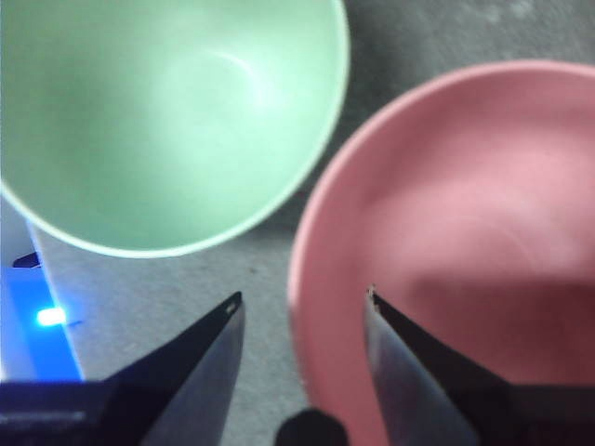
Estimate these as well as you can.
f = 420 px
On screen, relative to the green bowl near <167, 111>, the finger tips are lower.
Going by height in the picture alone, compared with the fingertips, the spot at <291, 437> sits lower.
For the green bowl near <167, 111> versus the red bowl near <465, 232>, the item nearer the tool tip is the red bowl.
